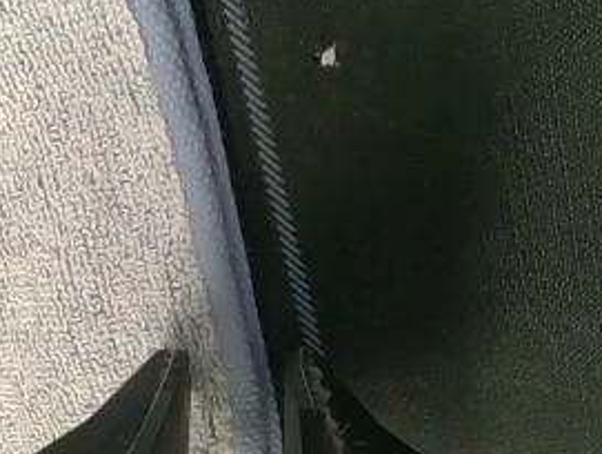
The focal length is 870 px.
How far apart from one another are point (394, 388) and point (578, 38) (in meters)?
0.062

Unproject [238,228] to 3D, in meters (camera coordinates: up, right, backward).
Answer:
(0.000, -0.011, -0.146)

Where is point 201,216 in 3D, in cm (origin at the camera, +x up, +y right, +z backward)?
(0.2, -1.7, -14.6)

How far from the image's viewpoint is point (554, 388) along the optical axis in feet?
0.456

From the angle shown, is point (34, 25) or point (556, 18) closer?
point (556, 18)

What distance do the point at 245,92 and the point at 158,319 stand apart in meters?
0.045

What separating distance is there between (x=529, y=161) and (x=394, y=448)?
50mm

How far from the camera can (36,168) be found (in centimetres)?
15.2

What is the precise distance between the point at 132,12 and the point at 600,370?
0.302 ft

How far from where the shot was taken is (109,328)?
0.159 meters

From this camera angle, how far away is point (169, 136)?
14.3 centimetres

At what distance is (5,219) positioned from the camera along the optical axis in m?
0.158

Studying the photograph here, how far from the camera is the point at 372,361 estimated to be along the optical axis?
0.146 meters

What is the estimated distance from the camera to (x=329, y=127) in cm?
13.6

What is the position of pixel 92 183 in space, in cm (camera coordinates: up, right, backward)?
(0.7, -3.6, -15.0)

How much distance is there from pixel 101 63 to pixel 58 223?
3.1cm

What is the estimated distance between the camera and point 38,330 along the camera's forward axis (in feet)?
0.536

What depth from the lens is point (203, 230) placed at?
146 millimetres

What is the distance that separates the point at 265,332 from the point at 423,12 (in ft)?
0.197
